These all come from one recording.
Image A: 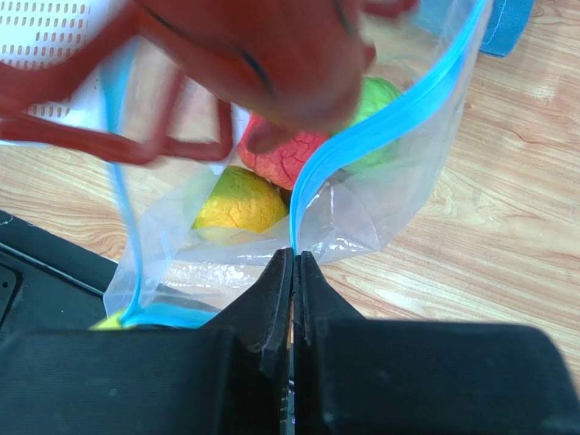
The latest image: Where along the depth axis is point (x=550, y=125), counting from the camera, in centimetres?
34.0
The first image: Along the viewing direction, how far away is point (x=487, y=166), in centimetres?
34.5
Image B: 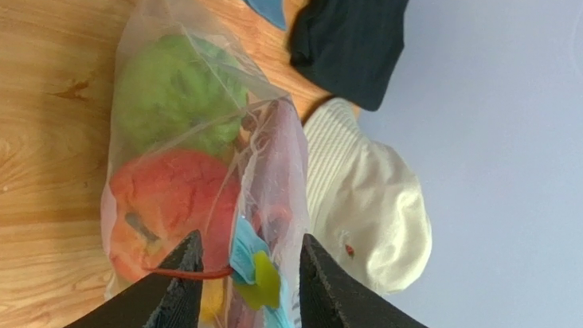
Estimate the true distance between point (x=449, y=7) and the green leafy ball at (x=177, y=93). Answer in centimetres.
62.6
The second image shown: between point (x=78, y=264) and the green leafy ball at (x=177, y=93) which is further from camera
point (x=78, y=264)
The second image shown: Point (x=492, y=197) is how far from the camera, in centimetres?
73.1
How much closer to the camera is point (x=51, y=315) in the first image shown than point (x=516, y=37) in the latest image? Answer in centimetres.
32.6
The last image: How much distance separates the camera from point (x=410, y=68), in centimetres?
77.1
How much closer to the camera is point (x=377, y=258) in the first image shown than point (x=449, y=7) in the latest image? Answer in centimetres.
39.8
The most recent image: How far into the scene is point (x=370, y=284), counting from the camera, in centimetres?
59.6
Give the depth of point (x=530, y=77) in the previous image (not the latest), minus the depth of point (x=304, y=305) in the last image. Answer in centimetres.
20.9
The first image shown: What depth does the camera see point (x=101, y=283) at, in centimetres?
39.4
